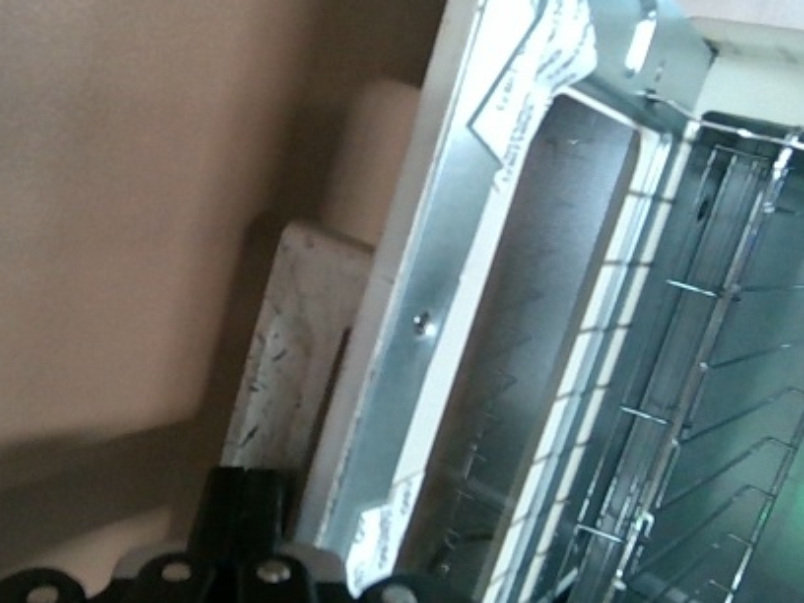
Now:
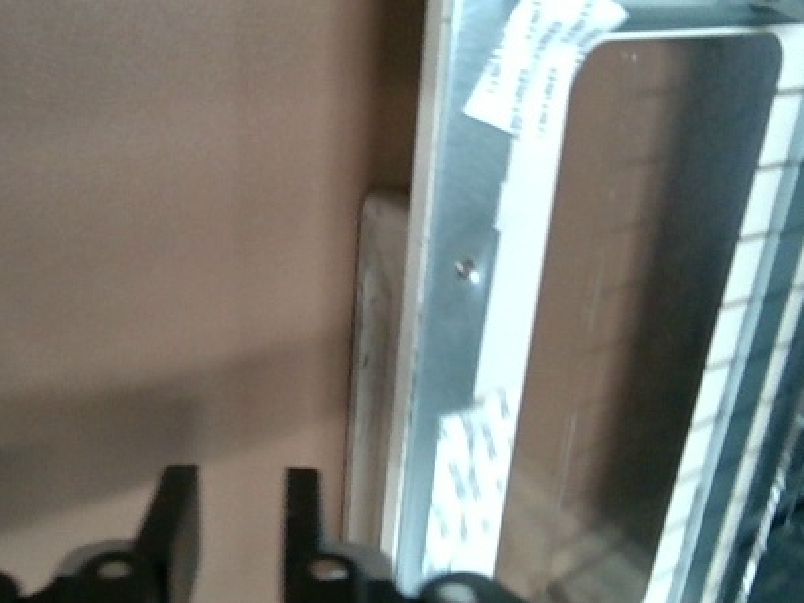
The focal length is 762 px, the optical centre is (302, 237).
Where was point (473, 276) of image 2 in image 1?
[428, 332]
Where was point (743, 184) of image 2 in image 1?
[591, 275]
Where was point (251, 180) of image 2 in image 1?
[172, 171]
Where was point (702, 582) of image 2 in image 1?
out of view
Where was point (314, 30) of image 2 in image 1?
[278, 0]
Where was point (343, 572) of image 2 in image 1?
on the gripper
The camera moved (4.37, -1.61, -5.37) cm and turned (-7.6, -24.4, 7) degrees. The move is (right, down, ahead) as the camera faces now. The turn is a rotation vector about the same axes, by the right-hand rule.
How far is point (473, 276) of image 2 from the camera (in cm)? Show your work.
Same point in image 1: (428, 332)
Lens distortion: small
With the camera's turn undone = (428, 332) rotated by (7.6, 24.4, -7) degrees = (816, 196)
Shift in x = 816 - 473 = 343 px
Pixels from centre = 816 - 302 = 514 px
Depth = (focal length * move right - pixels from centre * move ahead) / shift = (762 * 4.37 - 514 * (-5.37)) / 343 = (3329.94 - (-2760.18)) / 343 = 6090.12 / 343 = 17.8 cm
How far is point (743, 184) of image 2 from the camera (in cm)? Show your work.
Same point in image 1: (591, 275)
Lens distortion: small
With the camera's turn undone = (591, 275) rotated by (7.6, 24.4, -7) degrees = (1068, 96)
Shift in x = 1068 - 743 = 325 px
Pixels from centre = 1068 - 302 = 766 px
Depth = (focal length * move right - pixels from centre * move ahead) / shift = (762 * 4.37 - 766 * (-5.37)) / 325 = (3329.94 - (-4113.42)) / 325 = 7443.36 / 325 = 22.9 cm
